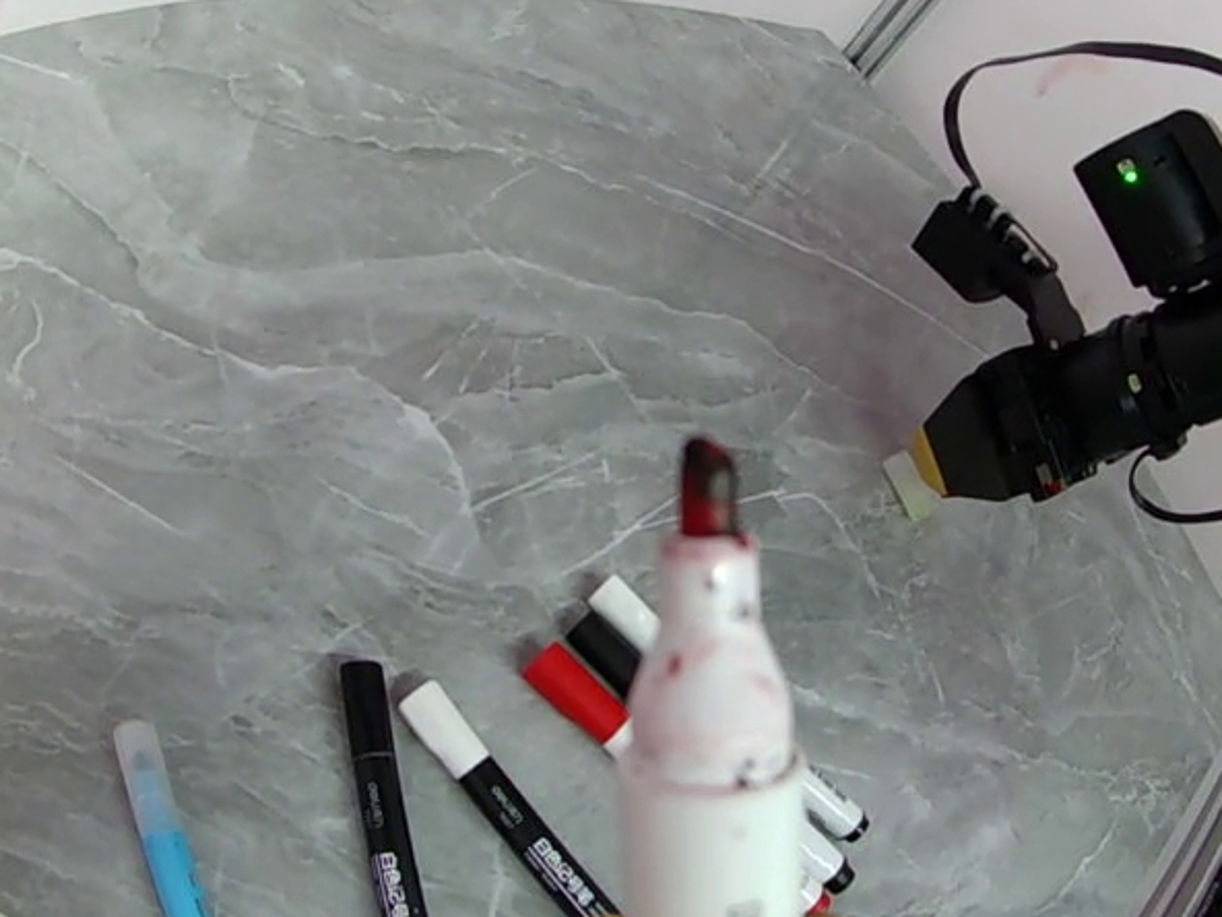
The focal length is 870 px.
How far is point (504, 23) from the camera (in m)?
0.482
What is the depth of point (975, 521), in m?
0.481
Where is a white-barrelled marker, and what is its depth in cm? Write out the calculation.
Location: (709, 765)
Endpoints: (620, 782), (801, 782)
Size in pixels = 801 - 620 = 181 px
Real size ≈ 1.4 cm
Depth = focal length × real size / size in pixels = 870 × 1.4 / 181 = 6.7 cm
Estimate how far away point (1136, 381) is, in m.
0.333
